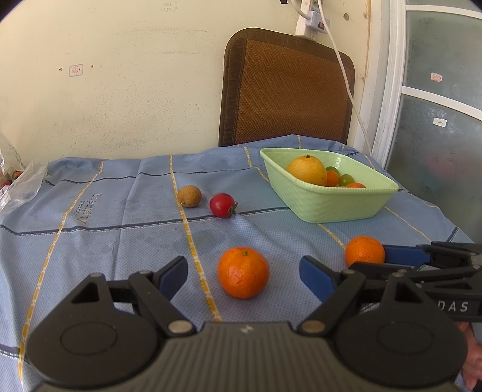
Question: Give me the width of the red fruit at <223, 206>, please. (in cm)
Answer: 2.8 cm

Question: Does the tangerine at <243, 270> measure less than 2 cm from side to side?
Answer: No

